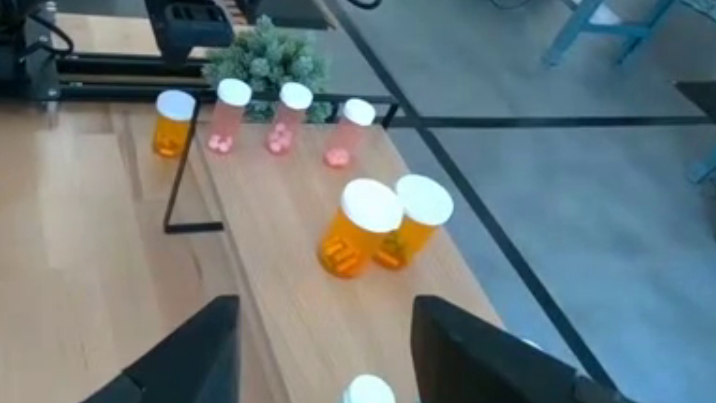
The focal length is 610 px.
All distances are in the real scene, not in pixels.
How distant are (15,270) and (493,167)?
7.172ft

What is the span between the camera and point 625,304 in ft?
7.232

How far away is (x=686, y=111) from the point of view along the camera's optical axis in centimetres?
370.3

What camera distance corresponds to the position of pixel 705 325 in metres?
2.298

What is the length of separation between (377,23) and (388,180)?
8.781ft

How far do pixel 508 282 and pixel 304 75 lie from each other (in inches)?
59.63

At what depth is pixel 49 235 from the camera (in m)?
0.554

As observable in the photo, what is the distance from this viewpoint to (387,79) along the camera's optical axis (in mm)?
2707

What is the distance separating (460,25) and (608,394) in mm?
3557

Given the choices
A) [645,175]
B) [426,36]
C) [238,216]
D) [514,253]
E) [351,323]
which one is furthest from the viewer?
[426,36]

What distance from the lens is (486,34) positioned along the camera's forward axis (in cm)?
349.5

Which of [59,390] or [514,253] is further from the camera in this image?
[514,253]

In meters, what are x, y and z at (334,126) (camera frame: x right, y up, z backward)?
(-0.025, 0.073, -0.602)

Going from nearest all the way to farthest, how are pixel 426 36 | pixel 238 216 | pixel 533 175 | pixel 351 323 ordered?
pixel 351 323, pixel 238 216, pixel 533 175, pixel 426 36

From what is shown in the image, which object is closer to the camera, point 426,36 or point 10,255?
point 10,255

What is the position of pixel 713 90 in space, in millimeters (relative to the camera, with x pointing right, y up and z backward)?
(2144, 671, -4097)

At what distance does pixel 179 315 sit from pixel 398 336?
0.224 meters

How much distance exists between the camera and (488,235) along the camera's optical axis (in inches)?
86.21

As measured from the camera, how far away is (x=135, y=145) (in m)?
0.687

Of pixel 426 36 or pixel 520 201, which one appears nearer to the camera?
pixel 520 201

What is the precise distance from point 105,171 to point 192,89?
0.613 feet

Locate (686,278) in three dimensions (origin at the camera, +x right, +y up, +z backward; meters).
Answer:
(1.219, -0.293, -2.474)

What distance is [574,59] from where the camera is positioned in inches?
144.32
